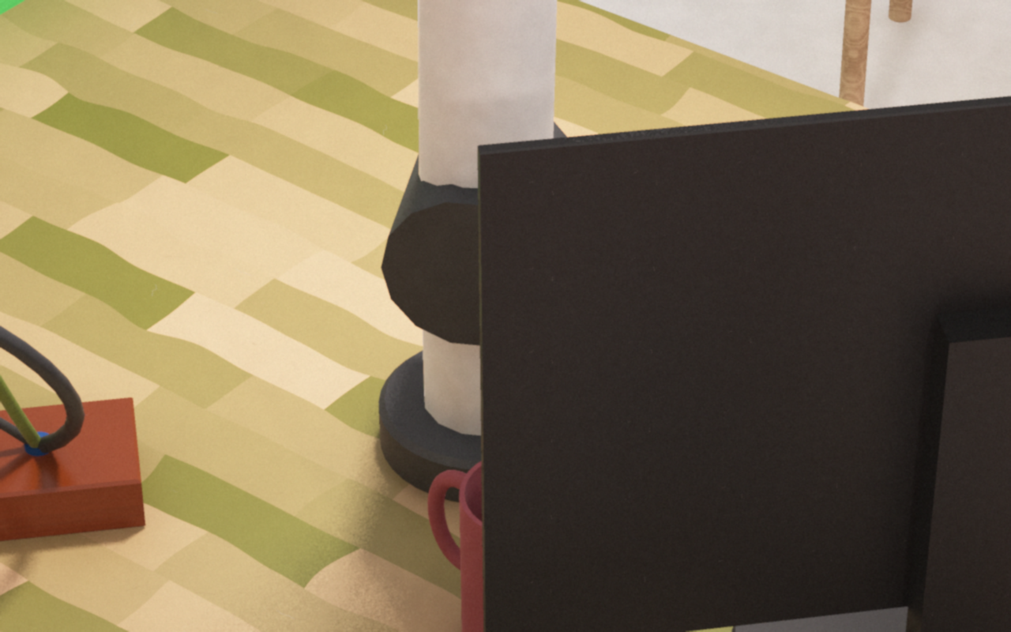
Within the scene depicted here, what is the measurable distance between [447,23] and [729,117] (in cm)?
56.3

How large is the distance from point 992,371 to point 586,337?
212mm

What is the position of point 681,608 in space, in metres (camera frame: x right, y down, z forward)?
(0.096, 0.160, 1.679)

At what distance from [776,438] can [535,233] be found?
0.643 ft

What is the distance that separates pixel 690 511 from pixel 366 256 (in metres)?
0.538

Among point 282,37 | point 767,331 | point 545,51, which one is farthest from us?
point 282,37

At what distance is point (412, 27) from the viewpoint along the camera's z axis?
7.761 feet

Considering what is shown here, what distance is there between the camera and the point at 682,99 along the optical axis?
2.280 m

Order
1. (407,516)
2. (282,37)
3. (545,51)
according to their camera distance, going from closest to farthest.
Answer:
1. (545,51)
2. (407,516)
3. (282,37)

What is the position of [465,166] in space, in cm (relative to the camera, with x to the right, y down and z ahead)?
(-2.3, -8.7, 178.4)

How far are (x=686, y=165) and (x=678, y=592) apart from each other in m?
0.280

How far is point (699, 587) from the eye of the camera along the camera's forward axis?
167.2cm

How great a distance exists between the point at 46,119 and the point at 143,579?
528 millimetres

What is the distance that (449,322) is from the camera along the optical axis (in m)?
1.832

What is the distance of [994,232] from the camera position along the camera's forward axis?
61.46 inches

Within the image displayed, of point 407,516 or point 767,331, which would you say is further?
point 407,516

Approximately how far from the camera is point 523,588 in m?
1.652

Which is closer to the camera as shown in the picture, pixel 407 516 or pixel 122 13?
pixel 407 516

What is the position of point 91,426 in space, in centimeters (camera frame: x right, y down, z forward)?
(-25.8, 6.9, 190.6)

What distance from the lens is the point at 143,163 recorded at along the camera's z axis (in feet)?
7.264

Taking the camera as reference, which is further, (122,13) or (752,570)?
(122,13)

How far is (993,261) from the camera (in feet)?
5.158

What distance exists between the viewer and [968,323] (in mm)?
1578
